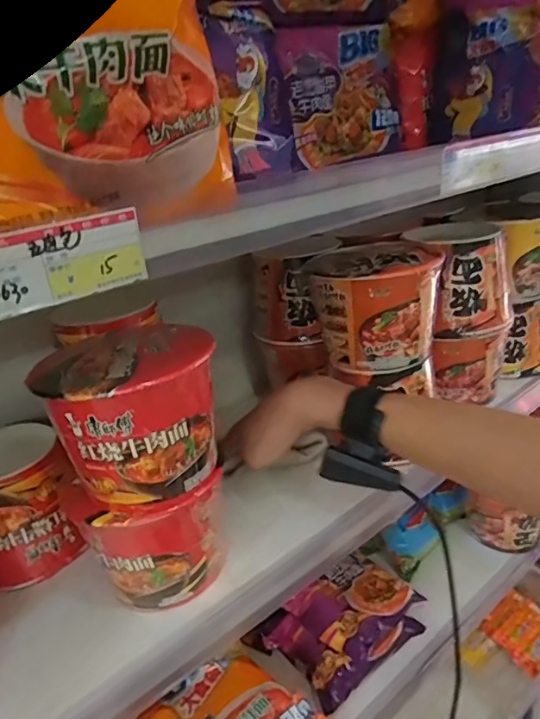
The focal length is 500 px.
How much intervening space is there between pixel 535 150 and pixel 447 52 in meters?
0.210

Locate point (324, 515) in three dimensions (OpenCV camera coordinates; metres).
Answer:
(0.055, 0.156, 0.500)

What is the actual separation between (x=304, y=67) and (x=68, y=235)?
1.243 ft

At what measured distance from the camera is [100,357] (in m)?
0.370

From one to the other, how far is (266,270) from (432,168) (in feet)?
0.804

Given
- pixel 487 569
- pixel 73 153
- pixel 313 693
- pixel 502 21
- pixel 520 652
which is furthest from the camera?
pixel 520 652

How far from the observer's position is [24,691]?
364 mm

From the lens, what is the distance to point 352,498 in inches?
19.86

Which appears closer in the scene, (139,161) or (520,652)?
(139,161)

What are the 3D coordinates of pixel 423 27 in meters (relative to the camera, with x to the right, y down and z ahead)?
(0.190, -0.411, 0.617)

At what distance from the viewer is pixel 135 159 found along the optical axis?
10.70 inches

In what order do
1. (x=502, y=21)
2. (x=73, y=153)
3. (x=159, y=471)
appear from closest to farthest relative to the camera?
(x=73, y=153) < (x=159, y=471) < (x=502, y=21)

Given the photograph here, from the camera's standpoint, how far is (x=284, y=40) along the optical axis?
1.628 feet

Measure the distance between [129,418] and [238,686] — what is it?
1.347 ft

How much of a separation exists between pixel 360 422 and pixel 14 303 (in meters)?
0.273

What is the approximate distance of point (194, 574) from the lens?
407 mm

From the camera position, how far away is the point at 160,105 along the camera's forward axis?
0.895ft

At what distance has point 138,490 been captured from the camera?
354 mm

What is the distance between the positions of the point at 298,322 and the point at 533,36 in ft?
1.294

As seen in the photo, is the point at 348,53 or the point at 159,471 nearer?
the point at 159,471

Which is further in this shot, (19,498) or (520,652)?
(520,652)

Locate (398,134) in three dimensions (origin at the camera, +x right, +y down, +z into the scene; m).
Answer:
(0.160, -0.281, 0.625)

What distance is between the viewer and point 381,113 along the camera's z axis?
0.599 metres
